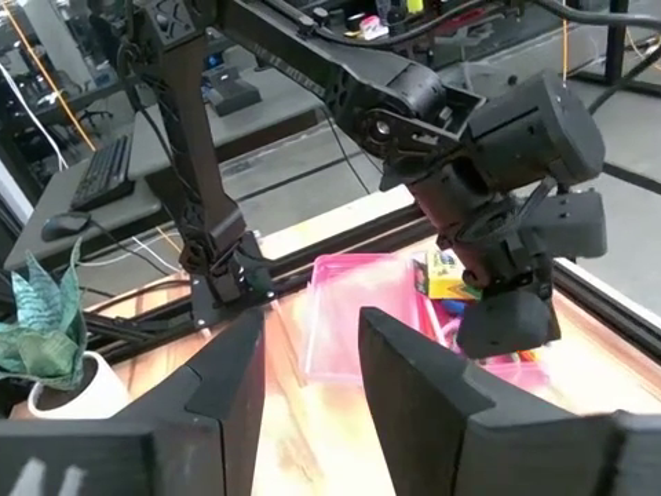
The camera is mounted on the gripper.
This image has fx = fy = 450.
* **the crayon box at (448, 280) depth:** 20.2 in
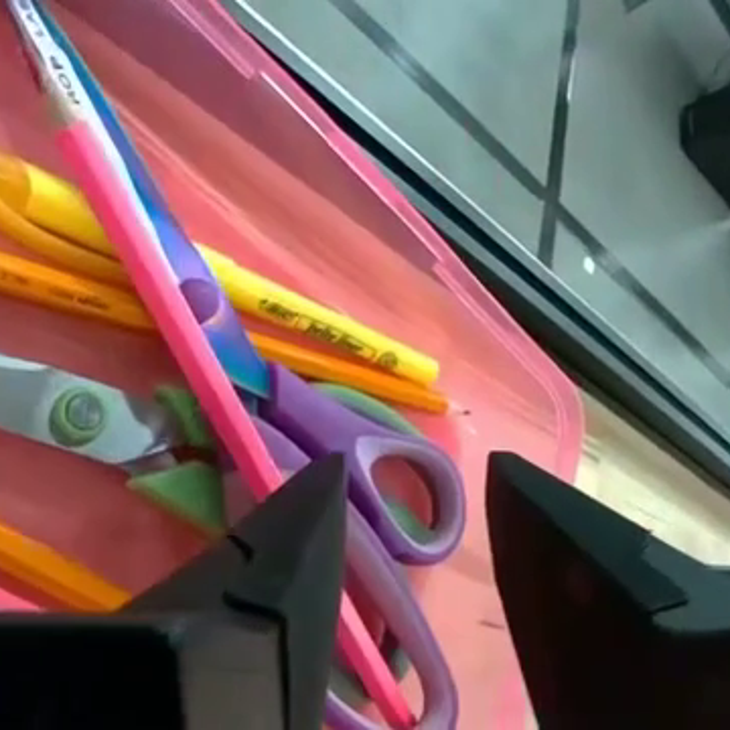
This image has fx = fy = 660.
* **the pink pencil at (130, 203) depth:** 5.6 in
